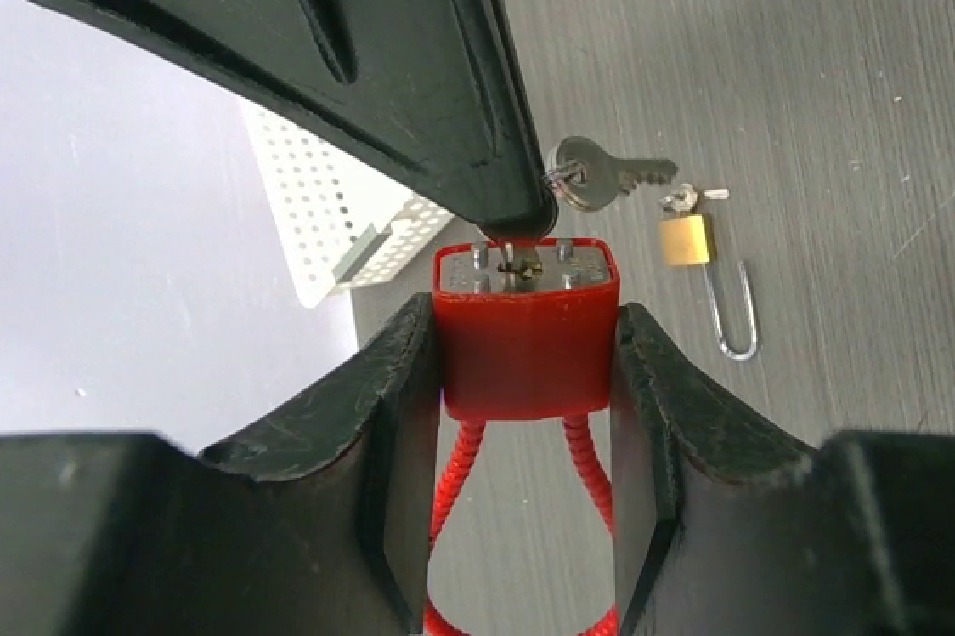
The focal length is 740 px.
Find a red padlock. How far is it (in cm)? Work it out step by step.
Location: (527, 305)
Edges: (523, 245), (533, 418)
Apparent span = √((533 - 523)² + (418 - 245)²) = 173 px
Physical span ≈ 3.2 cm
Depth = focal length × physical span / apparent span = 740 × 3.2 / 173 = 13.7 cm
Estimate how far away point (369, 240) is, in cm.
50.5
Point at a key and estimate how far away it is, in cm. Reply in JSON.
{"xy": [592, 176], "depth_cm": 13.2}
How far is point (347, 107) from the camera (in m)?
0.112
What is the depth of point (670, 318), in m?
0.420
